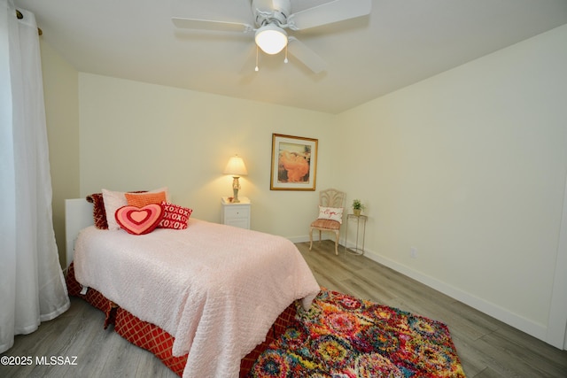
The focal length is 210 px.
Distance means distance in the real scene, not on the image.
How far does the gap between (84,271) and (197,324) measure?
1.36m

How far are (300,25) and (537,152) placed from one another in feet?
6.91

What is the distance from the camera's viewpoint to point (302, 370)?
1.29 meters

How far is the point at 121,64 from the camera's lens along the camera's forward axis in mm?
2312

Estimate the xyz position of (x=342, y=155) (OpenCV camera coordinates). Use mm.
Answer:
(1045, -597, 3807)

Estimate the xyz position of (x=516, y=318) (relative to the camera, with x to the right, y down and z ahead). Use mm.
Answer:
(1938, 1074, 1781)

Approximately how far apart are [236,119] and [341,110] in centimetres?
179

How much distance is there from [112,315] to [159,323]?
0.71 m

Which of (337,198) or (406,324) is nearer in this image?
(406,324)

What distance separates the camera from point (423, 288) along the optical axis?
238cm

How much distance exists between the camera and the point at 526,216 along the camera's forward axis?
177cm

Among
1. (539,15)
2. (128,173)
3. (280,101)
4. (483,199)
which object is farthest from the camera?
(280,101)

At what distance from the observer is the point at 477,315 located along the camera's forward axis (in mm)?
1935

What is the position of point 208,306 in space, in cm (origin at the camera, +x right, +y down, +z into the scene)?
(-36, 56, 103)

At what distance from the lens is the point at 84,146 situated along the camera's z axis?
256cm

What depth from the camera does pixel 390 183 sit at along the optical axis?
9.57ft

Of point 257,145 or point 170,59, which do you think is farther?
point 257,145

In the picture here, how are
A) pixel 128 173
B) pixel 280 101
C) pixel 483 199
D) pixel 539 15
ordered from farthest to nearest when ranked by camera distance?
1. pixel 280 101
2. pixel 128 173
3. pixel 483 199
4. pixel 539 15

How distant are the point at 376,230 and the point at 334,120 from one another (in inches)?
82.3

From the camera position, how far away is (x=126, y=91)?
8.81ft

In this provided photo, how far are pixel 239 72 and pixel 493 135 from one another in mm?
2593

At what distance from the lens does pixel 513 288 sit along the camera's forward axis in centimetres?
183
